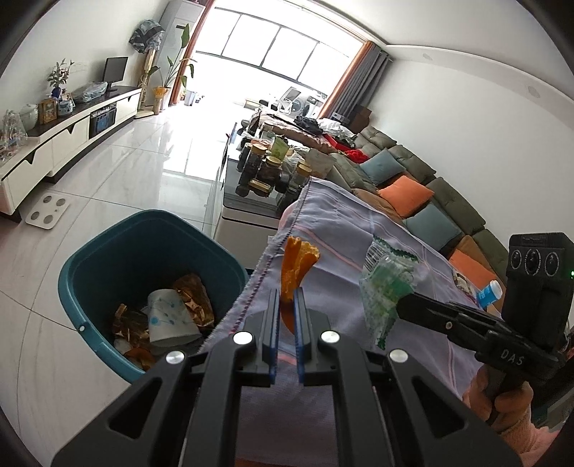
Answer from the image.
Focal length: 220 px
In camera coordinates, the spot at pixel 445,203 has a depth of 148 centimeters.
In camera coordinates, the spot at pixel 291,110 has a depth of 329 centimeters.
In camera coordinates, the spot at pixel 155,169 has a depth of 137 centimeters.
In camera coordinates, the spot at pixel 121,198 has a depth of 102 centimeters.
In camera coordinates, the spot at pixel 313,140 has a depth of 213 centimeters.
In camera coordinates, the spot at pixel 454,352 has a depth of 23 centimeters.
